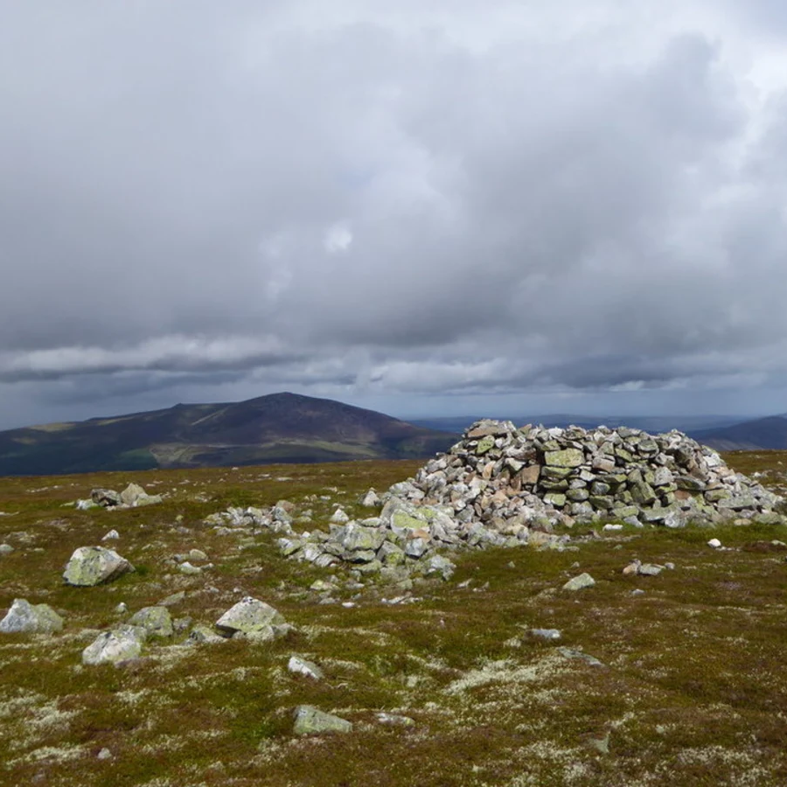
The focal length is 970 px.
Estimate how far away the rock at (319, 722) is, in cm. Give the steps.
Edges: (293, 724), (352, 724)
Physical size ~ 29.9 cm
Apparent size = 352 - 293 = 59 px
Depth = focal length * physical size / apparent size = 970 * 29.9 / 59 = 491.6 cm
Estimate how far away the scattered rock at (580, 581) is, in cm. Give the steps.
Edges: (562, 588), (594, 580)
Physical size ~ 30.3 cm
Apparent size = sqrt((594 - 562)**2 + (588 - 580)**2) = 33 px
Depth = focal length * physical size / apparent size = 970 * 30.3 / 33 = 890.6 cm
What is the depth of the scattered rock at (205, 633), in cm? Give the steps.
Edges: (188, 637), (224, 637)
Physical size ~ 25.4 cm
Apparent size = 224 - 188 = 36 px
Depth = focal length * physical size / apparent size = 970 * 25.4 / 36 = 684.4 cm
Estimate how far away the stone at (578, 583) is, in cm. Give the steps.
Edges: (562, 588), (594, 579)
Physical size ~ 30.2 cm
Apparent size = sqrt((594 - 562)**2 + (588 - 579)**2) = 33 px
Depth = focal length * physical size / apparent size = 970 * 30.2 / 33 = 887.7 cm
